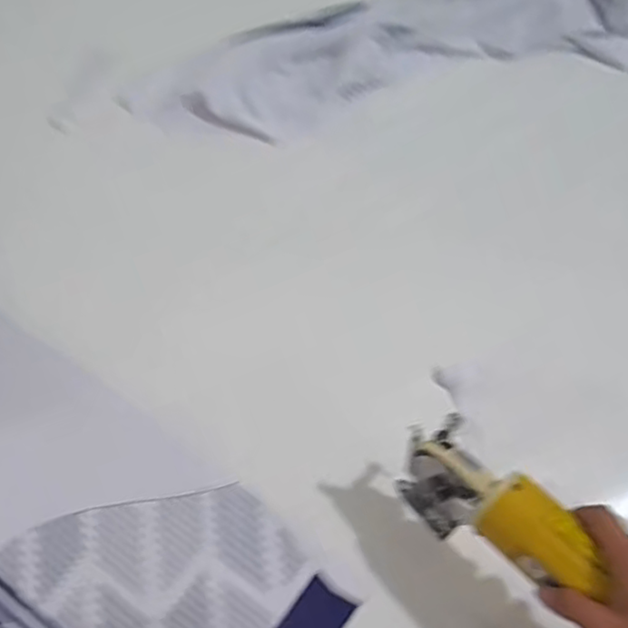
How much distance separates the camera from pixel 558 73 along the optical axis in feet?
3.031

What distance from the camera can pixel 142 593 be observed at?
0.584 m

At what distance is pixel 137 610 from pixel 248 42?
0.682 meters

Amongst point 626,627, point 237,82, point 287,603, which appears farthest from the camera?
point 237,82

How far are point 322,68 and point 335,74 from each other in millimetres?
17

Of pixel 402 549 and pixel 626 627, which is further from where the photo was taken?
pixel 402 549

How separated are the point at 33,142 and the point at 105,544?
49.2cm

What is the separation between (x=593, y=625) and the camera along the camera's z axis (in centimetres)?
44.0

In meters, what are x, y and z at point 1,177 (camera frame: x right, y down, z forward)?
(-0.361, -0.152, 0.805)

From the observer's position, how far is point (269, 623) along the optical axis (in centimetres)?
57.6

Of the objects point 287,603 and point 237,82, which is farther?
point 237,82

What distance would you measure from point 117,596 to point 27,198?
0.482m

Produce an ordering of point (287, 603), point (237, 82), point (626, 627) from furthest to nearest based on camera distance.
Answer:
1. point (237, 82)
2. point (287, 603)
3. point (626, 627)

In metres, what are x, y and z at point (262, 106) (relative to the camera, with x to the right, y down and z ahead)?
(-0.063, -0.243, 0.865)

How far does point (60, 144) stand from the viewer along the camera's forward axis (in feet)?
2.783

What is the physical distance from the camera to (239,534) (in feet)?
2.011

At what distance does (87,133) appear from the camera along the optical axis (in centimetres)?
86.4

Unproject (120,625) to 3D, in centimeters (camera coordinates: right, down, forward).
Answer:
(-17.5, 28.1, 57.0)

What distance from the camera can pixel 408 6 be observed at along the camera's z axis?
0.969m

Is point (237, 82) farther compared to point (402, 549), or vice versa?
point (237, 82)

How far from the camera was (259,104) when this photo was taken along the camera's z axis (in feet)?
2.829

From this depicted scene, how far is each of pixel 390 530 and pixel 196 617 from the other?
19.7 centimetres

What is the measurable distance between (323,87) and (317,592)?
60.0cm
